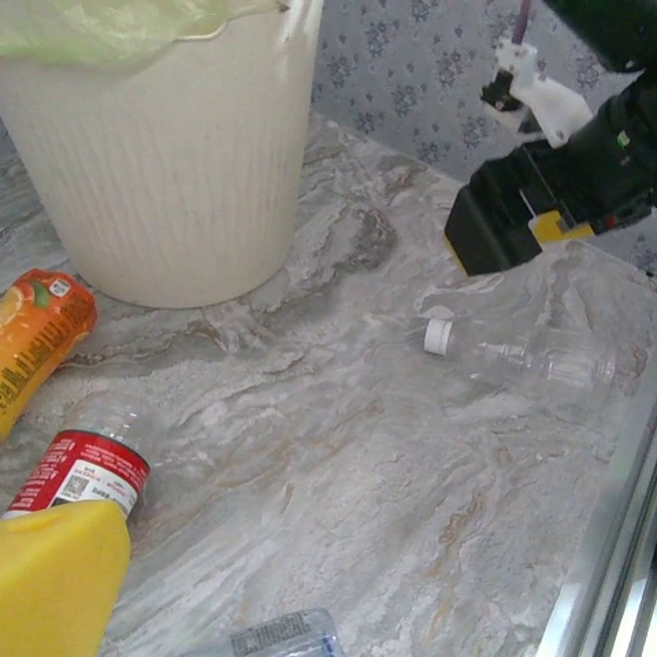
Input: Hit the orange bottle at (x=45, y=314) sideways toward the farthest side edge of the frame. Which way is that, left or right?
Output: Right
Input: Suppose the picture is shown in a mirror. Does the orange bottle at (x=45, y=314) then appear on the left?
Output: No
